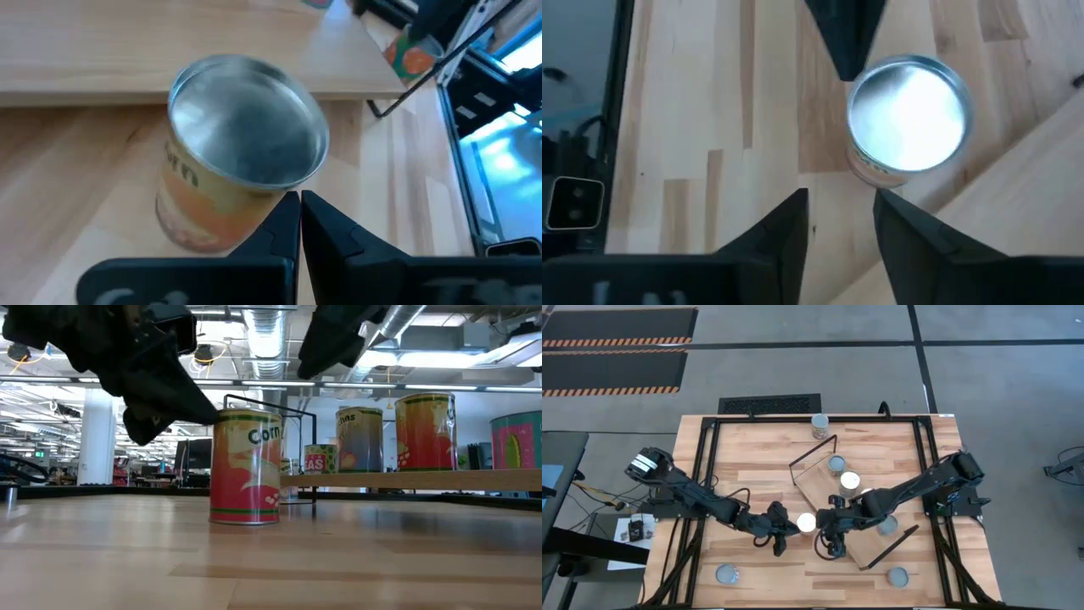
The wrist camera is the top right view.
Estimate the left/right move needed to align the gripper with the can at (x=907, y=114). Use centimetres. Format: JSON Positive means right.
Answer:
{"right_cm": 3.8}
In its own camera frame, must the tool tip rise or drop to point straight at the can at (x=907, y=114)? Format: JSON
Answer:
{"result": "up"}
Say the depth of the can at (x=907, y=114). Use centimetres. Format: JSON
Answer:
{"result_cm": 14.6}
